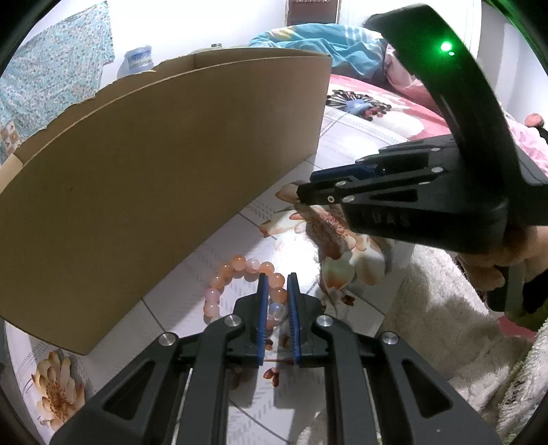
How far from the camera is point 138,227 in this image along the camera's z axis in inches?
3.52

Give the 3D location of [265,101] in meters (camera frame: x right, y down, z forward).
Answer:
(-0.005, -0.080, 0.113)

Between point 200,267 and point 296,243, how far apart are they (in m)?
0.07

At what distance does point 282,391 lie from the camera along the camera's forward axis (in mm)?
89

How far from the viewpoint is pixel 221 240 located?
14.9 centimetres

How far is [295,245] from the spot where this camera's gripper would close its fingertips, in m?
0.03

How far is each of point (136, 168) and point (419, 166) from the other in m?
0.16

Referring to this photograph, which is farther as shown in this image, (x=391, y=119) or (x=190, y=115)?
(x=391, y=119)

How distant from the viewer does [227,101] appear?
9.0 centimetres

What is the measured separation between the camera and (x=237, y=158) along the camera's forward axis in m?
0.13

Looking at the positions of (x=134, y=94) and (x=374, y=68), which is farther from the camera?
(x=374, y=68)

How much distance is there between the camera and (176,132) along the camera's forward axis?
0.08 metres

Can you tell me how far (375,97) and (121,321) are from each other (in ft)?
1.59

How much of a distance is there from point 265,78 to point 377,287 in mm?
151

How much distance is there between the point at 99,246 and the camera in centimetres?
7.3

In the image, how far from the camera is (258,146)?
0.14m

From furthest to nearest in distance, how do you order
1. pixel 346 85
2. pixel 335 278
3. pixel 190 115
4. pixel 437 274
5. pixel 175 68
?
1. pixel 346 85
2. pixel 175 68
3. pixel 437 274
4. pixel 335 278
5. pixel 190 115

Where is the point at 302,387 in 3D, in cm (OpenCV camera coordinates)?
(1.5, 8.5, 9.1)

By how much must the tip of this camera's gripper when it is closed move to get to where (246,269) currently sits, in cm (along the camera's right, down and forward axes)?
(-1.8, -1.0, 0.4)

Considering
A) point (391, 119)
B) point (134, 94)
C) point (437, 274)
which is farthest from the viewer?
point (391, 119)

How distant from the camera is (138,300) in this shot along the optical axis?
0.11 meters

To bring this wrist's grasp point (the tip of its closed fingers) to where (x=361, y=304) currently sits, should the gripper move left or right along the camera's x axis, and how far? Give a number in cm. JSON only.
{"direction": "right", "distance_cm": 5.6}

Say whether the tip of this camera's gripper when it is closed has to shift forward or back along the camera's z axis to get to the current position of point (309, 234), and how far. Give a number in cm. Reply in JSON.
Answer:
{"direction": "forward", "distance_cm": 2.4}

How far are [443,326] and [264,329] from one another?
0.17m

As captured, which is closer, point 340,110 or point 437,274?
point 437,274

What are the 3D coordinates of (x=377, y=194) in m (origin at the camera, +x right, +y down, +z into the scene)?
(0.051, -0.018, 0.093)
